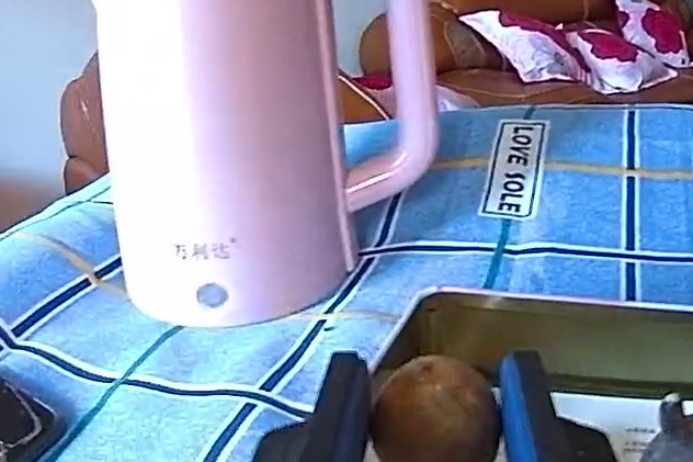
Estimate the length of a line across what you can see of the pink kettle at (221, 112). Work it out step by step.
Real span ≈ 17.9 cm
Edges: (105, 131), (434, 79)
Span in the image = sqrt((434 - 105)^2 + (131 - 79)^2) = 333 px
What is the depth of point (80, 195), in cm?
44.8
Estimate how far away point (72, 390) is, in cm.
27.8
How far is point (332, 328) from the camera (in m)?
0.332
